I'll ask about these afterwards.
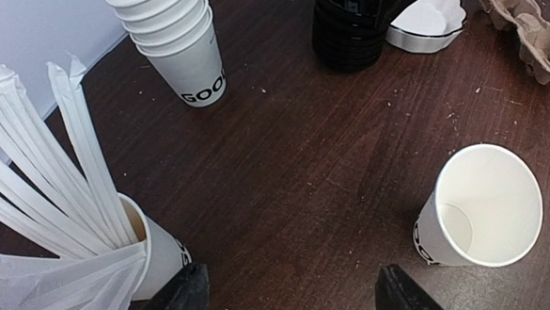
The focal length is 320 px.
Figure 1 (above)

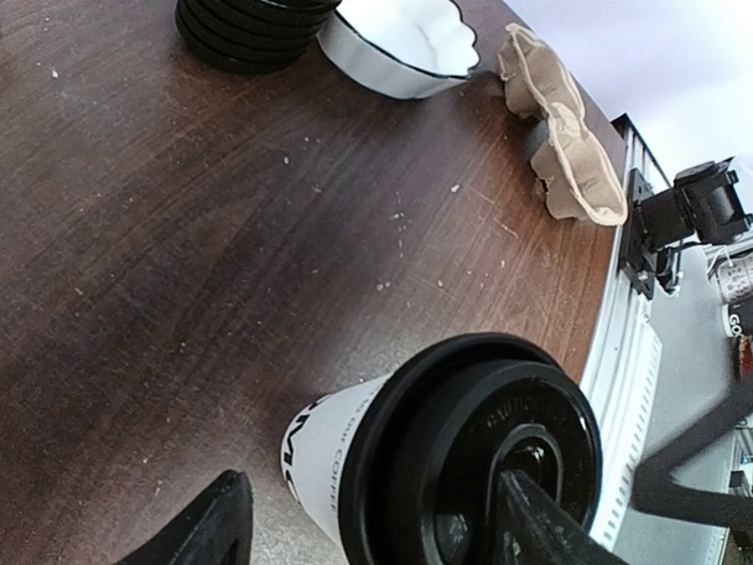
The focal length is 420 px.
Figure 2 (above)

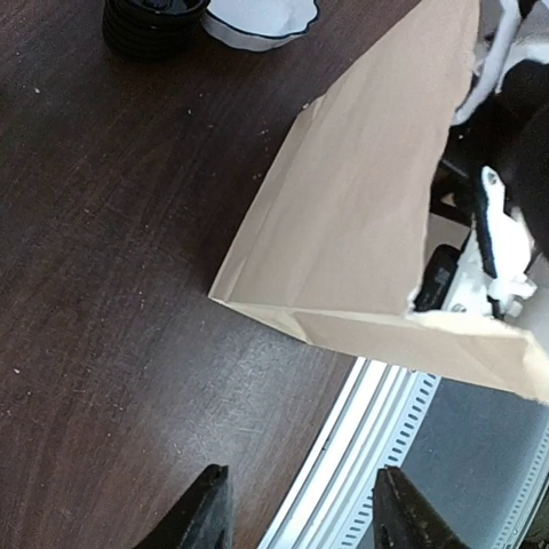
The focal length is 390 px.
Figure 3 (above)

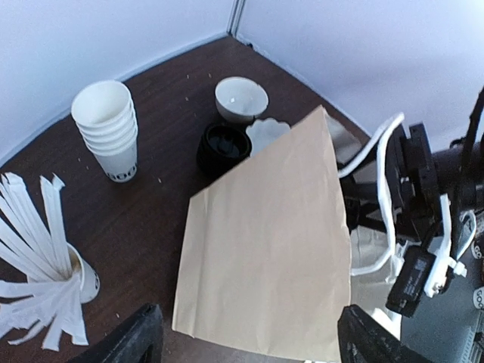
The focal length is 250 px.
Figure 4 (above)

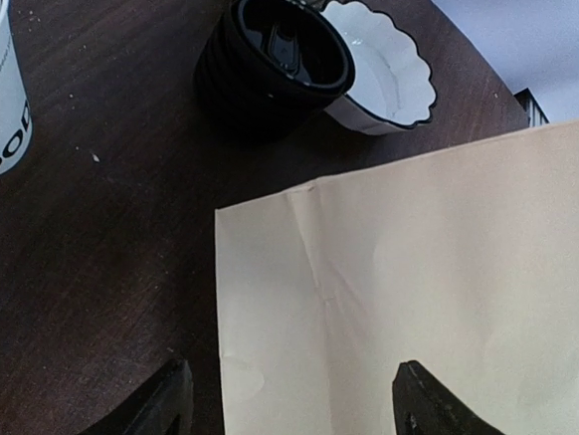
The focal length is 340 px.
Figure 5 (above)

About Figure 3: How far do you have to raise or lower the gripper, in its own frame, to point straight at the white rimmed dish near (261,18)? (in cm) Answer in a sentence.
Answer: Viewed through the wrist-mounted camera, the white rimmed dish near (261,18) is displaced vertically from the gripper's boresight by 20.9 cm up.
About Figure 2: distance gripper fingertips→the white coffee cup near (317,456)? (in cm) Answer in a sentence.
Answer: From the end effector fingertips to the white coffee cup near (317,456) it is 4.3 cm.
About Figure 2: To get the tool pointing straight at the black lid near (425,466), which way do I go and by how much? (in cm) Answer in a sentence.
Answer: To line the gripper up with the black lid near (425,466), it should move 1.1 cm to the right and 1.6 cm up.
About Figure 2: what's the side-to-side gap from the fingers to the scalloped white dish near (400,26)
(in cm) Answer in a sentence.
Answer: To be in line with the scalloped white dish near (400,26), the fingertips should slide 2.3 cm to the right.
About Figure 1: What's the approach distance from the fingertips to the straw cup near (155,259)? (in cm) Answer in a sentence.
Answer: The approach depth from the fingertips to the straw cup near (155,259) is about 7.3 cm.
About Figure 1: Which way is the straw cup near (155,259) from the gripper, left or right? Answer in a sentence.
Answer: To center on the straw cup near (155,259), the arm must translate left.
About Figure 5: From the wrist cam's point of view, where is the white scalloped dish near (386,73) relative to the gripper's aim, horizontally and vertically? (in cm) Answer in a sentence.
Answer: To point right at the white scalloped dish near (386,73), I need to shift 9.5 cm to the right and 8.2 cm up.
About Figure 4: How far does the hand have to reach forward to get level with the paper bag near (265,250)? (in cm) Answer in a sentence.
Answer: Along where the gripper points, the separation between its tips and the paper bag near (265,250) is 13.2 cm.
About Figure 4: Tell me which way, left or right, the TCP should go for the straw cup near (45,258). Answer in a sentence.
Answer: To grasp the straw cup near (45,258), the jaws have to slide left.
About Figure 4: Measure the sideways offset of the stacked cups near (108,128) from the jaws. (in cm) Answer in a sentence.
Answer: The lateral shift required before the jaws line up with the stacked cups near (108,128) is 18.9 cm to the left.
